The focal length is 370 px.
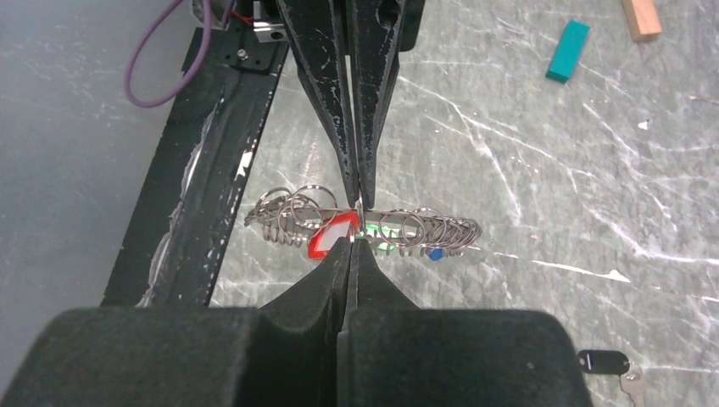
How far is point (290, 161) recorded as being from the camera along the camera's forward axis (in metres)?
0.43

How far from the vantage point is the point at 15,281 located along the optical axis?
1.372 ft

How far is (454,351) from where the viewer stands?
3.1 centimetres

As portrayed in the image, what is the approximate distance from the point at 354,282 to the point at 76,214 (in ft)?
1.56

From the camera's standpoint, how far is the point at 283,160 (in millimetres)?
434

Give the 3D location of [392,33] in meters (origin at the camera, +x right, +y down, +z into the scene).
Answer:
(0.009, -0.059, 0.128)

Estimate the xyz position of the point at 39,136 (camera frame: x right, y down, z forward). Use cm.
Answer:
(-41.2, -8.2, 45.8)

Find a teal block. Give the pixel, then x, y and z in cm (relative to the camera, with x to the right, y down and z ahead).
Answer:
(567, 51), at (23.8, -17.8, 43.1)

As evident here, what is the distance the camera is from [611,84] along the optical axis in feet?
1.41

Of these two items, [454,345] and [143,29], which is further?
[143,29]

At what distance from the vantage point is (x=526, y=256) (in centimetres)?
39.3

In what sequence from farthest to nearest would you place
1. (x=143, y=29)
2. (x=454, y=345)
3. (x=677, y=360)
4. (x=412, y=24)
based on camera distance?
1. (x=143, y=29)
2. (x=677, y=360)
3. (x=412, y=24)
4. (x=454, y=345)

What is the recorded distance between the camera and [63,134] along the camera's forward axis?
45.7cm

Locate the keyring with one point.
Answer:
[425, 227]

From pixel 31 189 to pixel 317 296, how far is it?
21.02 inches

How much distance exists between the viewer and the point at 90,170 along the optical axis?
443mm

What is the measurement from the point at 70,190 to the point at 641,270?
2.145ft

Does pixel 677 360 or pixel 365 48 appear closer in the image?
pixel 365 48

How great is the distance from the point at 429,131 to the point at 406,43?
0.26 metres
